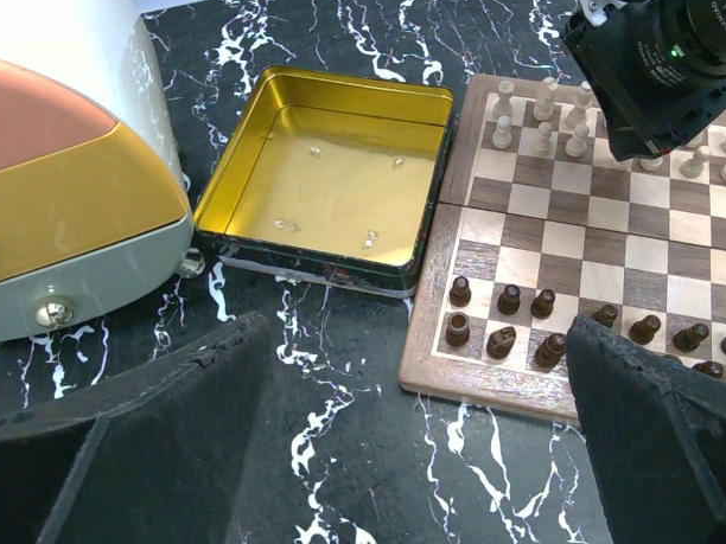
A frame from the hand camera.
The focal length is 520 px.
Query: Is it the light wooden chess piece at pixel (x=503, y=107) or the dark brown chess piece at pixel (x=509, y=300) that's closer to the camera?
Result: dark brown chess piece
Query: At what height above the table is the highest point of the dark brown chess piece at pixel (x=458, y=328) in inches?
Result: 2.1
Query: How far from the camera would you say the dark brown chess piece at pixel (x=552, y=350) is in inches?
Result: 12.8
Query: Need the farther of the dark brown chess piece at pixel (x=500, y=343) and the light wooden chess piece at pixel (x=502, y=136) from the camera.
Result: light wooden chess piece
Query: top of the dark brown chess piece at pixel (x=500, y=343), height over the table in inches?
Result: 2.4
